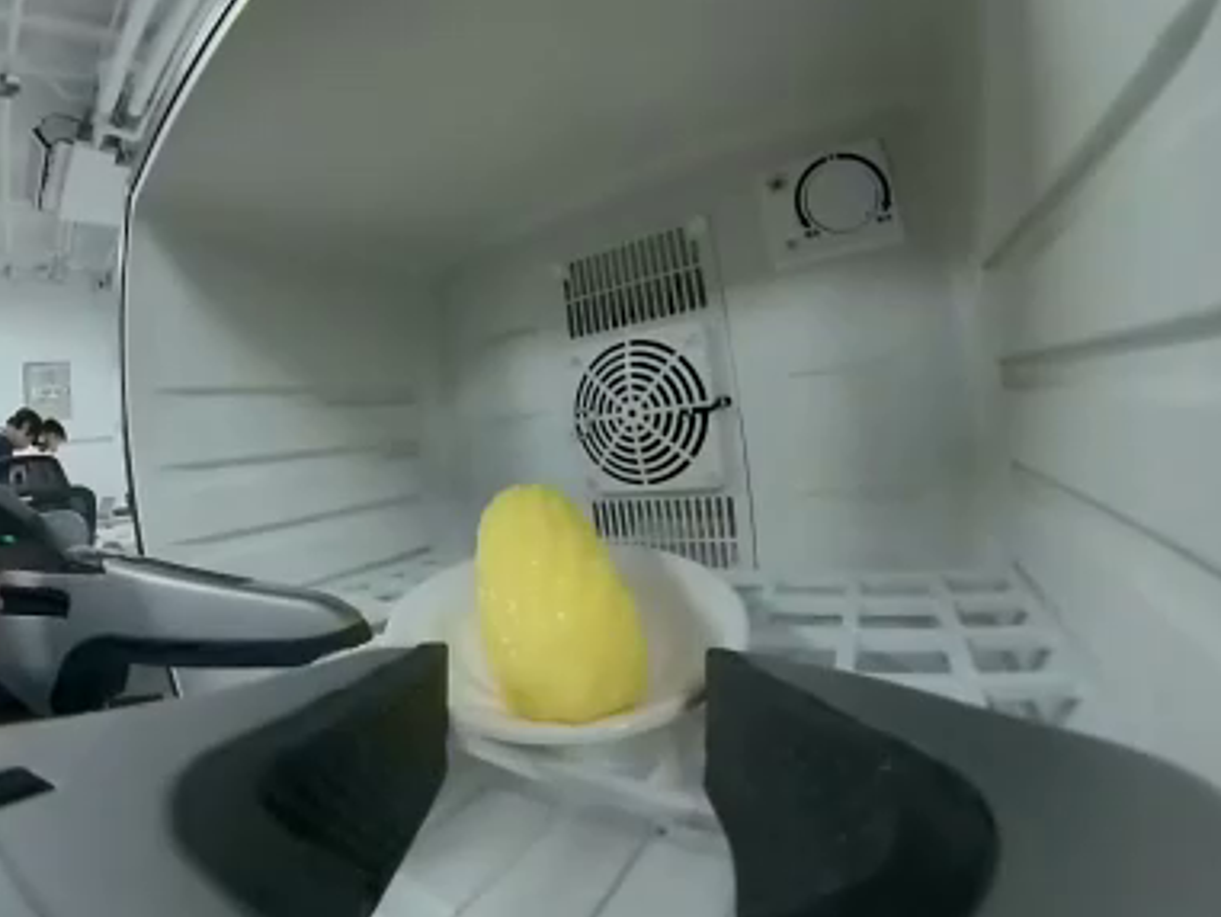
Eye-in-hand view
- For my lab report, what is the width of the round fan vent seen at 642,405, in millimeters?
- about 82 mm
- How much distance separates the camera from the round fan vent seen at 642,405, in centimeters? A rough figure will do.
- about 27 cm
